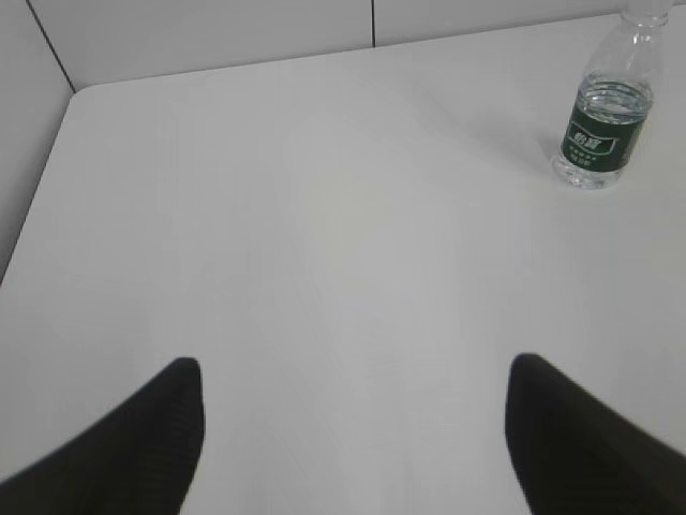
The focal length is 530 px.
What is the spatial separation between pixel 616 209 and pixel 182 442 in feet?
1.494

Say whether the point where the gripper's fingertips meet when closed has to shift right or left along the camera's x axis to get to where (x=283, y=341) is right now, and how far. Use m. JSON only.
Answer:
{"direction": "left", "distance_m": 0.049}

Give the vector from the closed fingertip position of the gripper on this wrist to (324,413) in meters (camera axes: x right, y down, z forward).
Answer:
(-0.016, 0.085, 0.248)

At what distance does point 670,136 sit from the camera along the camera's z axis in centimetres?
52.2

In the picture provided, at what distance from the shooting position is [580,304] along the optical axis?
0.406 m

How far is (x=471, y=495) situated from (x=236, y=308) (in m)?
0.223

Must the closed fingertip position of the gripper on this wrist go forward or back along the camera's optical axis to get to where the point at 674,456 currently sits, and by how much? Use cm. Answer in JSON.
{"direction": "back", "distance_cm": 4.1}

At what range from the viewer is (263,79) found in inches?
26.24

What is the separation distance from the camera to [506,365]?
1.243 feet

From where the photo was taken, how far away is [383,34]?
2.276ft

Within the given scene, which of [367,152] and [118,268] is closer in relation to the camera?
[118,268]

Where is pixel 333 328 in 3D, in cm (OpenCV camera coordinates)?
(-0.7, 7.0, 41.3)

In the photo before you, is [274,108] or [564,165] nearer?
[564,165]

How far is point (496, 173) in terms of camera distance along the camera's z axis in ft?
1.678

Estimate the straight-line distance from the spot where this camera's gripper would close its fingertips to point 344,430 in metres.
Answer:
0.257

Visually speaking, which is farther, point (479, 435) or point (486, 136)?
point (486, 136)

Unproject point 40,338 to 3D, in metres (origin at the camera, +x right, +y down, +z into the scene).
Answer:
(-0.247, 0.080, 0.434)

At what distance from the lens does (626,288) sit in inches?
16.20

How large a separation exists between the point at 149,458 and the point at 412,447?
28.5 cm

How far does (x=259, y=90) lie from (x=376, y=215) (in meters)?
0.263

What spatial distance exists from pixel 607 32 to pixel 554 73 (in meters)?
0.115

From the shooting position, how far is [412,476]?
0.335 m

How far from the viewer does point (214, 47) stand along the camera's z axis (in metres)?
0.682

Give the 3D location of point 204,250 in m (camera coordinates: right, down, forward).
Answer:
(-0.127, 0.010, 0.482)

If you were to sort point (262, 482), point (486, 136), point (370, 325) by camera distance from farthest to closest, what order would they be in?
1. point (486, 136)
2. point (370, 325)
3. point (262, 482)

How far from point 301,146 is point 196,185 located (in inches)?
4.65

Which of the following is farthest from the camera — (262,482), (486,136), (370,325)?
(486,136)
